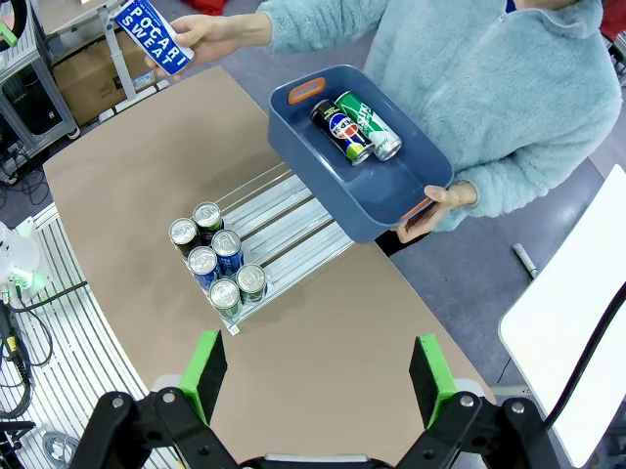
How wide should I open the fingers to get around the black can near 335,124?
48 millimetres
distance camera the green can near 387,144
561 millimetres
